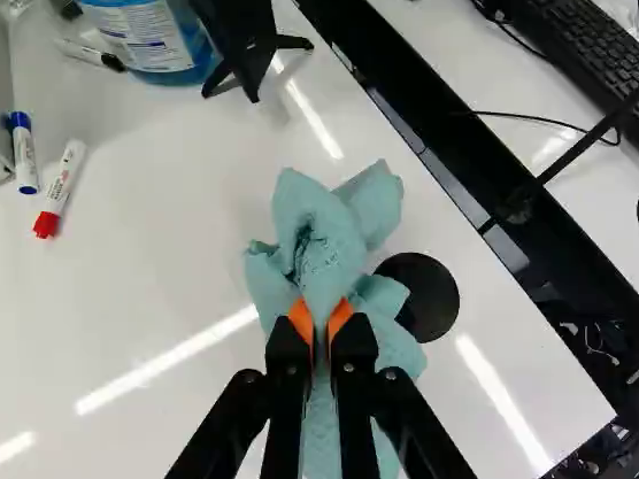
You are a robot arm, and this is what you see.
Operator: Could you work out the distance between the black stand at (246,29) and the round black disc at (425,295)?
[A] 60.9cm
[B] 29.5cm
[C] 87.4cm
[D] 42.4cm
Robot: B
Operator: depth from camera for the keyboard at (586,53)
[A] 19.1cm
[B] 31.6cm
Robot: B
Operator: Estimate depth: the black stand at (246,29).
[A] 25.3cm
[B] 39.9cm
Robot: A
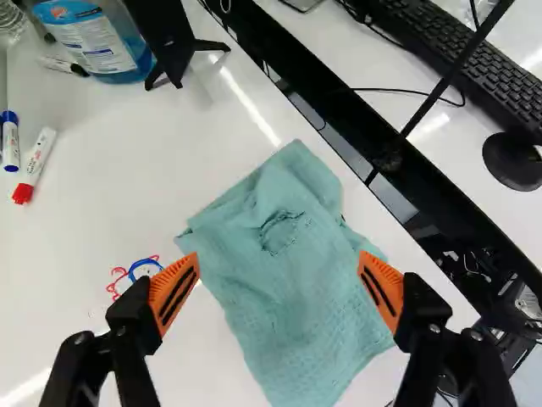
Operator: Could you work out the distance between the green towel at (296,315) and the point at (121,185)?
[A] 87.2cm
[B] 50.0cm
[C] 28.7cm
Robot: C
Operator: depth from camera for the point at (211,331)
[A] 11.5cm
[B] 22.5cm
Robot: B
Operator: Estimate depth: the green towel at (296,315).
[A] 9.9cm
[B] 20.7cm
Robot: B
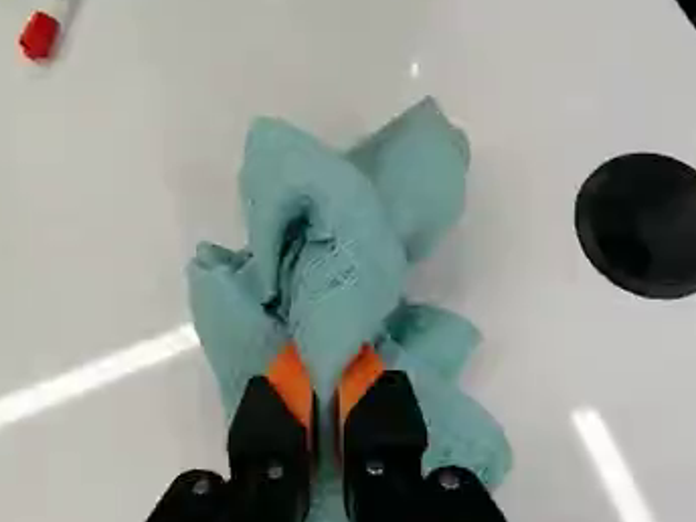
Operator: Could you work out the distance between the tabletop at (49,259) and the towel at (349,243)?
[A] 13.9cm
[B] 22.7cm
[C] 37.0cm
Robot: B
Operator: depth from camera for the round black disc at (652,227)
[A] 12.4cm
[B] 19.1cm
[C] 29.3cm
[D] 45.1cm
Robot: C
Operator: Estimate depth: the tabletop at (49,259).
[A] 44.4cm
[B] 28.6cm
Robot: B
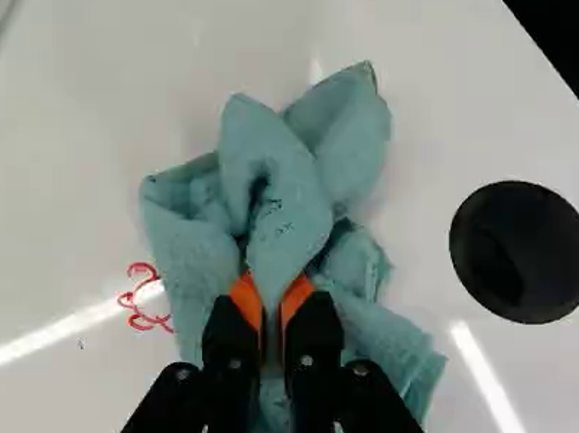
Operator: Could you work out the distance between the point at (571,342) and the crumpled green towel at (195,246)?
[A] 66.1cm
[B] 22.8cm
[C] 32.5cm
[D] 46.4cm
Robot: B
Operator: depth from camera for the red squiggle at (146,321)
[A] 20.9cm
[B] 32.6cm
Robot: A
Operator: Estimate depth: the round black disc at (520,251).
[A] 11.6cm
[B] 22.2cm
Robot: B
